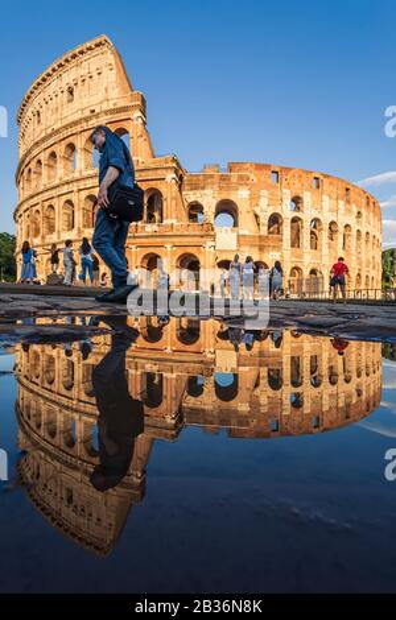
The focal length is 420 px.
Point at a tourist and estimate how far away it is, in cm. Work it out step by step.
Position in the image: (104, 220)
Opposite edges: (107, 127), (115, 301)
Size in pixels = √((115 - 107)² + (301 - 127)²) = 174 px
Physical size ≈ 169.0 cm
Distance = focal length × physical size / size in pixels = 420 × 169.0 / 174 = 407.9 cm
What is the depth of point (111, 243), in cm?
415.7
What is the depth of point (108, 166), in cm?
388.0
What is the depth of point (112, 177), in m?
3.856
